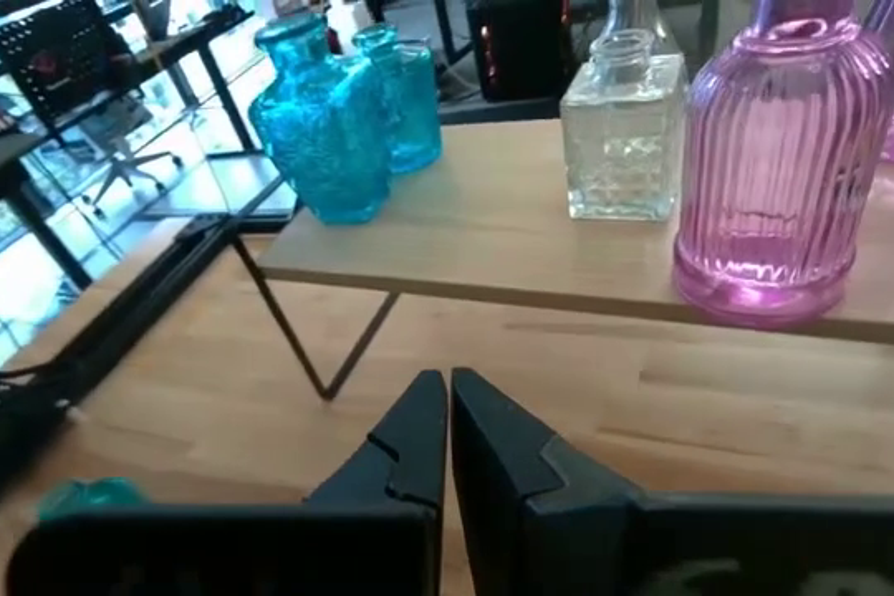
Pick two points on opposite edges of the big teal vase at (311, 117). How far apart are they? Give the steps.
True size ≈ 8.6 cm
Opposite edges: (250, 117), (384, 117)
Size in the image = 384 - 250 = 134 px
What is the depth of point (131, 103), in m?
3.113
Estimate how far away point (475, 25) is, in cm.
273.5
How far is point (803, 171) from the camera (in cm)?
18.8
